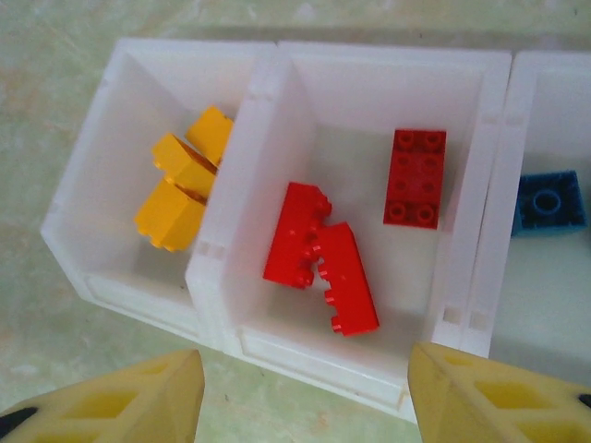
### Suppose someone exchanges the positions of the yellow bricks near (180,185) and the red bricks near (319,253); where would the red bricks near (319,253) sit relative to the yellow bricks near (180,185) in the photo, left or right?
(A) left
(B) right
A

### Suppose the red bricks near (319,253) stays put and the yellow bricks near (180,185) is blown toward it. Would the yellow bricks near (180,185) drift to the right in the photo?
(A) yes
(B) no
A

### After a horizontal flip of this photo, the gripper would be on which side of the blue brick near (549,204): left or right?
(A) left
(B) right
B

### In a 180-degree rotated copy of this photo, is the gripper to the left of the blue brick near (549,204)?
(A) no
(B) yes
A

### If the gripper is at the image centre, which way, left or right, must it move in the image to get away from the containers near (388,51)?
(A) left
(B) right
A

